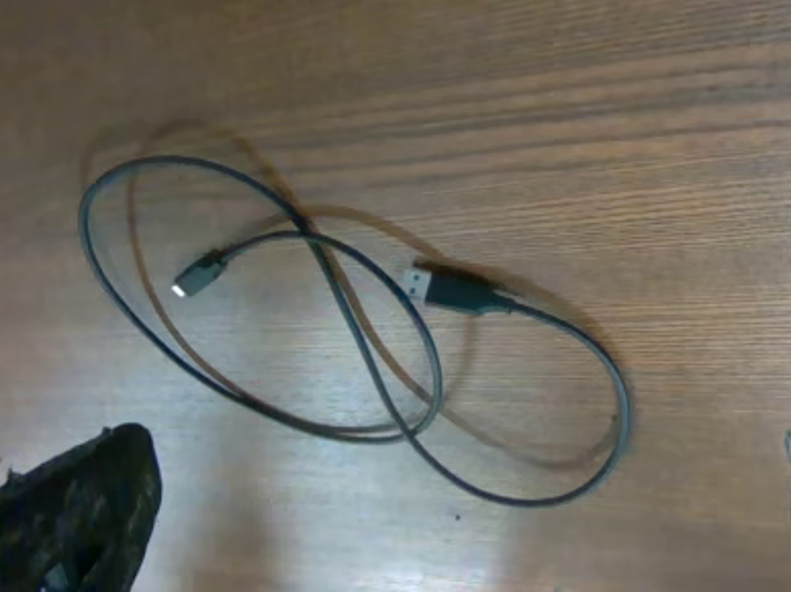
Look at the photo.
### Viewed from the camera, which direction does the black USB plug seen at (440, 286) move if it trades places with the small plug seen at (205, 272): right or left?
left

### To help someone find the black USB plug seen at (440, 286), should I tell them to look left of the small plug seen at (205, 272) in the image?
no

